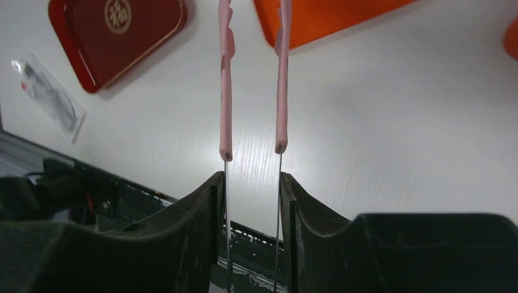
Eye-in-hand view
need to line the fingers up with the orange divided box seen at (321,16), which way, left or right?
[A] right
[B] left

[A] right

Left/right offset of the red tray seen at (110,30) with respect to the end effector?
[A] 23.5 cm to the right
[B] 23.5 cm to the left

[B] 23.5 cm to the left

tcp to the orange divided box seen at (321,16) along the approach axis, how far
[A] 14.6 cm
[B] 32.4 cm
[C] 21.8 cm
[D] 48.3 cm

[C] 21.8 cm

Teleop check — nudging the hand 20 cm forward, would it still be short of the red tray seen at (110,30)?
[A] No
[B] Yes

[B] Yes

